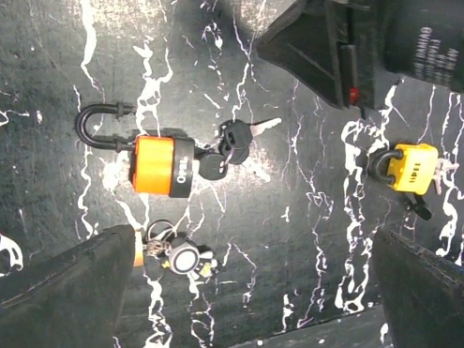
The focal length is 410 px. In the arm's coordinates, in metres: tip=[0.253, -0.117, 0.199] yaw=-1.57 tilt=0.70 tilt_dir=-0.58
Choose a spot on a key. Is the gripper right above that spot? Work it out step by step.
Key: at (214, 168)
Going straight down, the gripper lands at: (157, 150)
Gap right in the image ~ 0.044 m
Gap up in the image ~ -0.020 m
Image right, in the arm's axes = (cos(yaw), sin(yaw)) = (cos(-1.57), sin(-1.57)) = (0.001, -1.000)
Image up, in the arm's axes = (-sin(yaw), cos(yaw)) = (1.000, 0.001)
Move = gap right * image right + gap up * image up = 0.044 * (0.001, -1.000) + (-0.020) * (1.000, 0.001) = (-0.020, -0.044) m
Target = tip + move = (0.253, -0.117) + (-0.020, -0.044) = (0.233, -0.161) m
Distance to move = sqrt((-0.020)**2 + (-0.044)**2) = 0.048 m
Lined up (within 0.02 m)? 0.048 >= 0.02, so no
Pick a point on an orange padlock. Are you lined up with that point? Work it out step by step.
Orange padlock: at (161, 174)
Going straight down, the gripper lands at: (157, 150)
Gap right in the image ~ 0.001 m
Gap up in the image ~ -0.019 m
Image right, in the arm's axes = (cos(yaw), sin(yaw)) = (cos(-1.57), sin(-1.57)) = (0.001, -1.000)
Image up, in the arm's axes = (-sin(yaw), cos(yaw)) = (1.000, 0.001)
Move = gap right * image right + gap up * image up = 0.001 * (0.001, -1.000) + (-0.019) * (1.000, 0.001) = (-0.019, -0.001) m
Target = tip + move = (0.253, -0.117) + (-0.019, -0.001) = (0.234, -0.118) m
Distance to move = sqrt((-0.019)**2 + (-0.001)**2) = 0.019 m
Lined up (within 0.02 m)? 0.019 < 0.02, so yes
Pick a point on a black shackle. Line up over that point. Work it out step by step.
Black shackle: at (114, 143)
Going straight down, the gripper lands at: (157, 150)
Gap right in the image ~ -0.028 m
Gap up in the image ~ 0.004 m
Image right, in the arm's axes = (cos(yaw), sin(yaw)) = (cos(-1.57), sin(-1.57)) = (0.001, -1.000)
Image up, in the arm's axes = (-sin(yaw), cos(yaw)) = (1.000, 0.001)
Move = gap right * image right + gap up * image up = -0.028 * (0.001, -1.000) + 0.004 * (1.000, 0.001) = (0.004, 0.028) m
Target = tip + move = (0.253, -0.117) + (0.004, 0.028) = (0.257, -0.089) m
Distance to move = sqrt(0.004**2 + 0.028**2) = 0.028 m
Lined up to begin with (within 0.02 m)? 0.028 >= 0.02, so no
